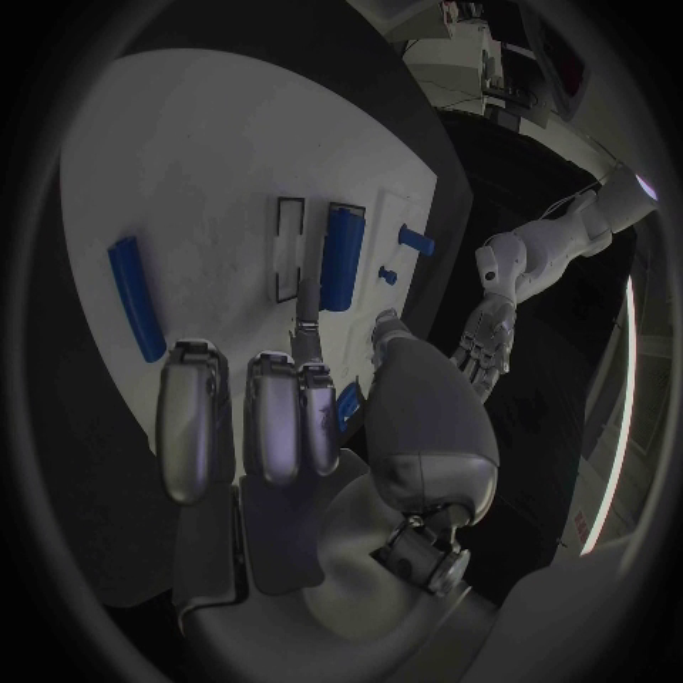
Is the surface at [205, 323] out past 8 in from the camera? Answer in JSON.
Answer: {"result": false}
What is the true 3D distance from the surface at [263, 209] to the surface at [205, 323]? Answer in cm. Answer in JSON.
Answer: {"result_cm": 7}
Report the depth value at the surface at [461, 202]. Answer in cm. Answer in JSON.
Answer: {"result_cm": 41}
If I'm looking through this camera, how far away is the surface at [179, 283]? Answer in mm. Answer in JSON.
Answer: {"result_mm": 82}
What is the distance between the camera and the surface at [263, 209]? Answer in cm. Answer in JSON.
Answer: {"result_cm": 10}
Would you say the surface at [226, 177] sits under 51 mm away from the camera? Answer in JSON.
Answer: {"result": false}
